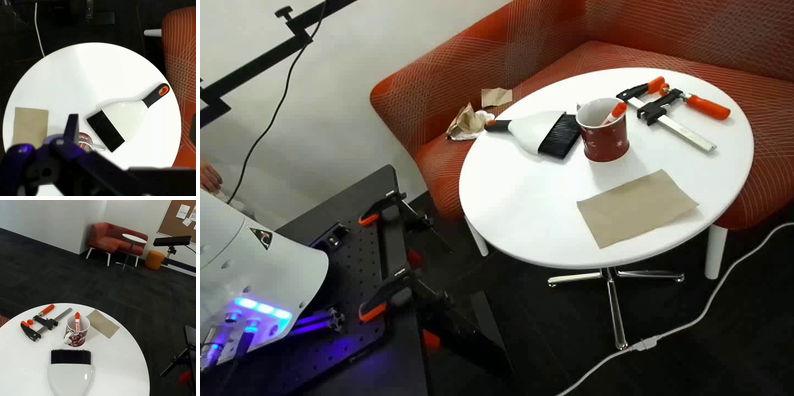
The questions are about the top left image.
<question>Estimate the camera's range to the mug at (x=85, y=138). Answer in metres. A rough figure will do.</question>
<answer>0.67 m.</answer>
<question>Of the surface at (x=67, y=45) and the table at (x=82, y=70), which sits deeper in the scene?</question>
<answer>The surface at (x=67, y=45).</answer>
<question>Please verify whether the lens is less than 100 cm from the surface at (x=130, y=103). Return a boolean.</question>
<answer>True</answer>
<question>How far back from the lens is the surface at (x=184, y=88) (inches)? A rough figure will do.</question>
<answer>36 in.</answer>
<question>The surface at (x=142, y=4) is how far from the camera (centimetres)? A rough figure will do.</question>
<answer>132 cm.</answer>
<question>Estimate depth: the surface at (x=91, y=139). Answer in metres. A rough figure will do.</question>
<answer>0.70 m.</answer>
